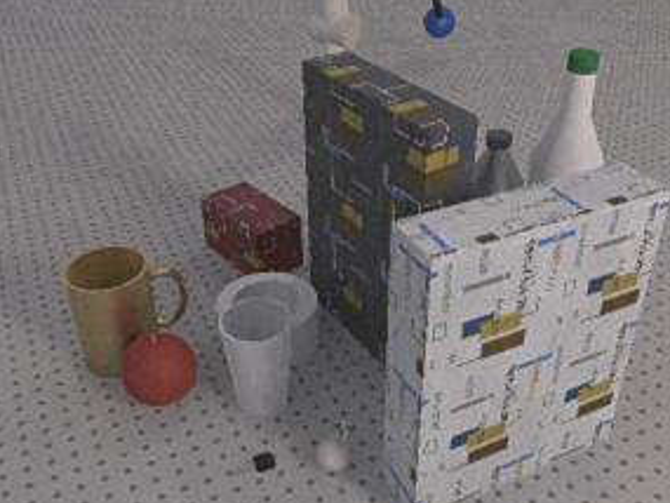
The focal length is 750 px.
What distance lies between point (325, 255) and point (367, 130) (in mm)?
199

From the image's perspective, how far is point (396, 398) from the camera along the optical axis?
23.60 inches

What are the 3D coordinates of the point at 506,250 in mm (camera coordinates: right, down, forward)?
(118, -1, 512)

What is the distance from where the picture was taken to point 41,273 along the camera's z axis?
951 millimetres

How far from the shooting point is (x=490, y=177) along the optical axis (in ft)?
2.789

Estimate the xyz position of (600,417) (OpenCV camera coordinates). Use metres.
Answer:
(0.244, 0.152, 0.683)

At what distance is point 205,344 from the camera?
833 mm

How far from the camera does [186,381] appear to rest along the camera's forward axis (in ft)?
2.404

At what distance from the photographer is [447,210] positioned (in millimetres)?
538

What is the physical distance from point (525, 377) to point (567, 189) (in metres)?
0.154

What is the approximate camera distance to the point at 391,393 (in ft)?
1.989

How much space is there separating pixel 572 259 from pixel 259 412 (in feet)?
1.135

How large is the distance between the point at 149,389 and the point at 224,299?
0.465 feet

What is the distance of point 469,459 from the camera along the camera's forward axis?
2.039ft

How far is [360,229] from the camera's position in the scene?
74.8cm

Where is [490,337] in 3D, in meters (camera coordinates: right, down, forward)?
(0.115, 0.063, 0.552)
